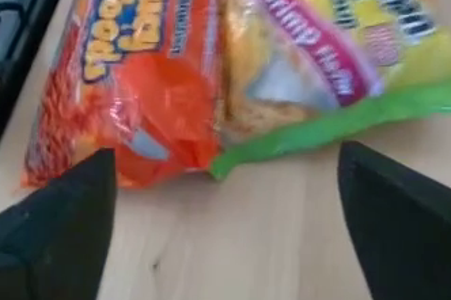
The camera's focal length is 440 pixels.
<question>Is the target, the green-pink packet near column 330, row 30, left or right of where the fingers are?</question>
<answer>right</answer>
<question>Is the robot's tool lined up with the red-orange noodle packet near column 133, row 56, allowing 2 centimetres of error? (yes/no)</question>
<answer>no</answer>
